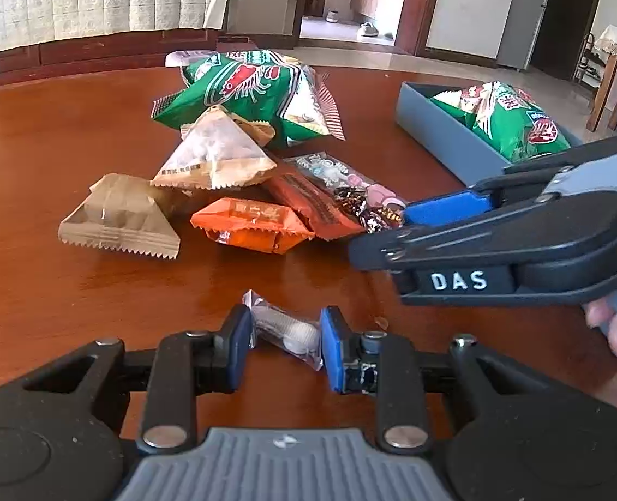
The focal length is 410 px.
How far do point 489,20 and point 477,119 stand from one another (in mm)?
3141

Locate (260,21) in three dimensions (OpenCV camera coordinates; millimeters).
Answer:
(-263, -1301, 2037)

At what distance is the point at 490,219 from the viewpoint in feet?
0.453

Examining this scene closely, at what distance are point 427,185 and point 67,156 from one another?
0.275 meters

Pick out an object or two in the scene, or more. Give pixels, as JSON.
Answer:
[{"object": "clear-wrapped candy", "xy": [288, 334]}]

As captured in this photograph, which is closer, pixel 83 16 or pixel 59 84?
pixel 59 84

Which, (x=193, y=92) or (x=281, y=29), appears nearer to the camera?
(x=193, y=92)

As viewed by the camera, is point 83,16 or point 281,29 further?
point 281,29

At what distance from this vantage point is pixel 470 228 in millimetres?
141

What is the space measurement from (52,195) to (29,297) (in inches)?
3.42

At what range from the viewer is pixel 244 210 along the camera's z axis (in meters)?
0.187

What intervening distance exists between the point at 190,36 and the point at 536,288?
1.899 meters

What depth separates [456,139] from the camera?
306 mm

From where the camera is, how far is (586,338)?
20.2cm

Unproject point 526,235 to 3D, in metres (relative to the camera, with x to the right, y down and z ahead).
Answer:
(0.067, -0.004, 0.112)

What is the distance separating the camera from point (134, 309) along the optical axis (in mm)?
175

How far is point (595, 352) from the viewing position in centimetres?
19.4

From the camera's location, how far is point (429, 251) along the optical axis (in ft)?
0.461
